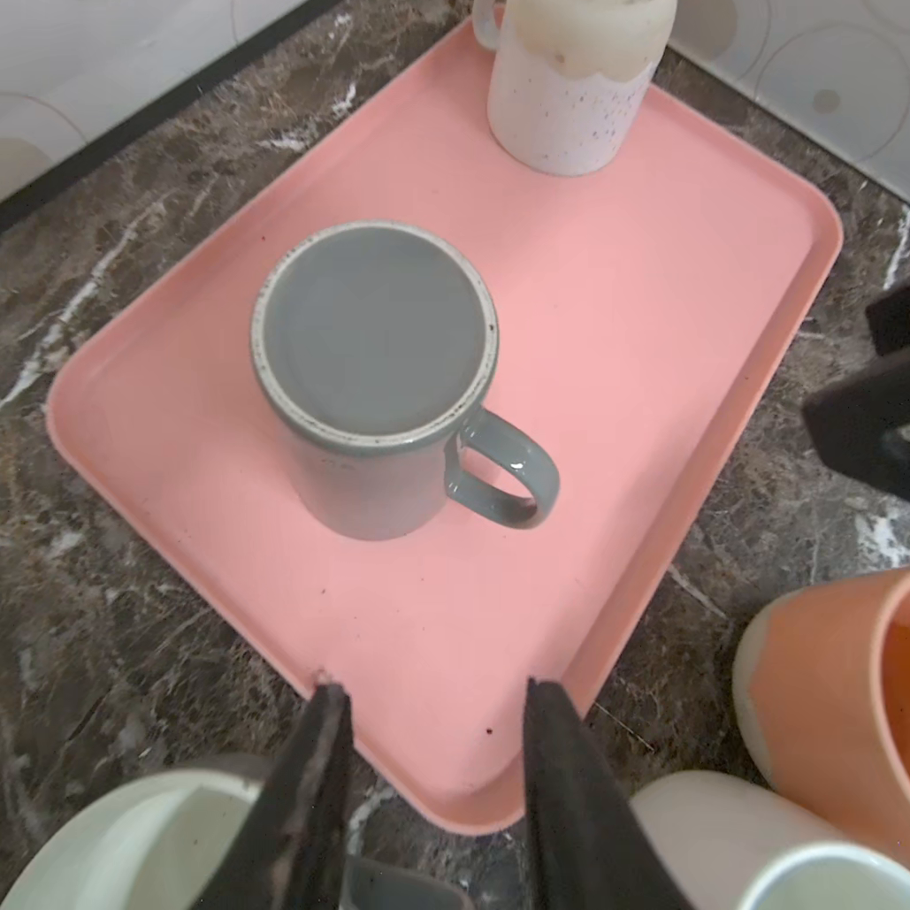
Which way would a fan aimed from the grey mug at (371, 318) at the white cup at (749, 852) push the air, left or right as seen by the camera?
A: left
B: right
B

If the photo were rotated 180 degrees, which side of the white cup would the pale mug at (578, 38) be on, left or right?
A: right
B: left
A

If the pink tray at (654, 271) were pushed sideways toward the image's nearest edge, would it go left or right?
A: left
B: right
B

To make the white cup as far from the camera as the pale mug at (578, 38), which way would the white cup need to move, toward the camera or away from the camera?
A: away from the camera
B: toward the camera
A

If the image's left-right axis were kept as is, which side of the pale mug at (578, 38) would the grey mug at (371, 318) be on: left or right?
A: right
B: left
B

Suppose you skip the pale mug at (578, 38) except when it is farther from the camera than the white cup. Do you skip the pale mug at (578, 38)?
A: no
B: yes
A

